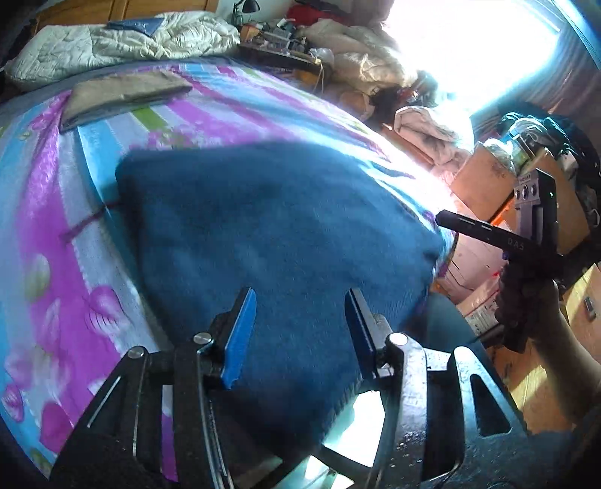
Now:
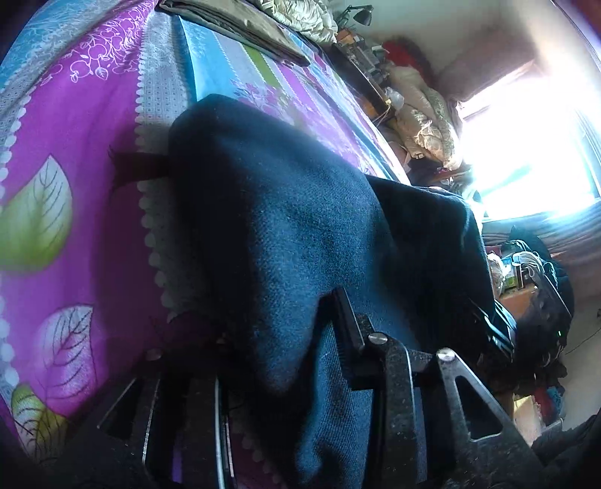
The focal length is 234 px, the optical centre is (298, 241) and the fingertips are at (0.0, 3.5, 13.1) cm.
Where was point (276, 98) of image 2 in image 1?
[158, 137]
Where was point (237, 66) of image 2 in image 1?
[124, 137]
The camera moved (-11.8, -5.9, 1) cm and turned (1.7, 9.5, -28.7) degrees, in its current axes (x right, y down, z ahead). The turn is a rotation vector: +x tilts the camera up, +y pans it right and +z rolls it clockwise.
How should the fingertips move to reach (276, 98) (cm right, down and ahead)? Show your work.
In image 1: (158, 137)
Lens distortion: too large to triangulate
Depth by eye ~ 23.4 cm
Right of the camera ~ -2.6 cm
Down from the camera ~ -16.6 cm
Offset = (right, down, depth) - fingertips = (-2.6, -16.6, 23.4) - (0.0, 3.5, 13.1) = (-2.6, -20.1, 10.3) cm
Would the fingertips close on that exact spot? no
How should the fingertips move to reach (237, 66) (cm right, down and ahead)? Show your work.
In image 1: (124, 137)
Lens distortion: too large to triangulate
Depth by eye ~ 20.2 cm
Right of the camera ~ -6.9 cm
Down from the camera ~ -19.8 cm
Offset = (right, down, depth) - fingertips = (-6.9, -19.8, 20.2) - (0.0, 3.5, 13.1) = (-6.9, -23.3, 7.1) cm
Would the fingertips close on that exact spot? no
